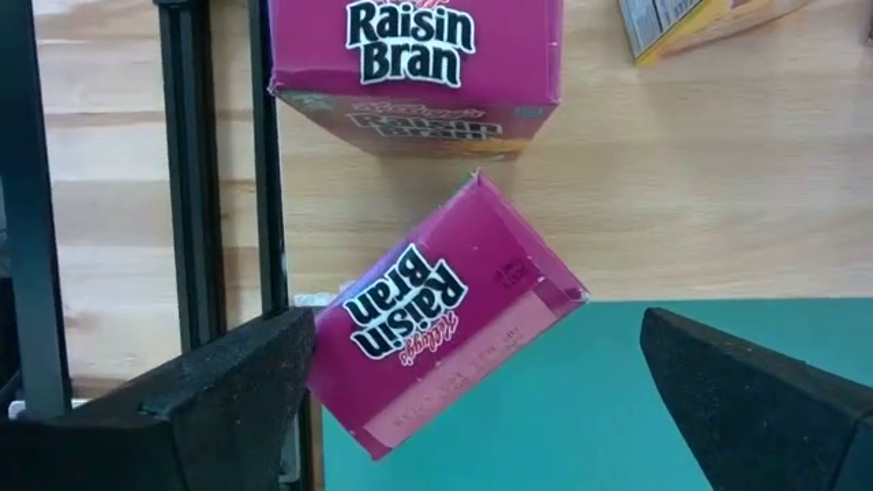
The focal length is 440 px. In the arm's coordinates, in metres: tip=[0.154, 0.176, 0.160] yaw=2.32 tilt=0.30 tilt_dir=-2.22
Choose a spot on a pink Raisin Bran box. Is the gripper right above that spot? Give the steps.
Pink Raisin Bran box: pixel (471, 287)
Spot straight below the gripper: (481, 326)
Error right in the image ≈ -0.003 m
Error up in the image ≈ 0.011 m
Image right, in the arm's axes = (cos(yaw), sin(yaw)) = (cos(2.32), sin(2.32)) = (-0.681, 0.732)
Image up, in the arm's axes = (-sin(yaw), cos(yaw)) = (-0.732, -0.681)
Move = error right · image right + error up · image up = -0.003 · (-0.681, 0.732) + 0.011 · (-0.732, -0.681) = (-0.006, -0.010) m
Target = tip + move = (0.154, 0.176) + (-0.006, -0.010) = (0.148, 0.166) m
Distance to move = √((-0.006)² + (-0.010)²) = 0.012 m
Lined up (within 0.02 m)? 0.012 < 0.02, so yes
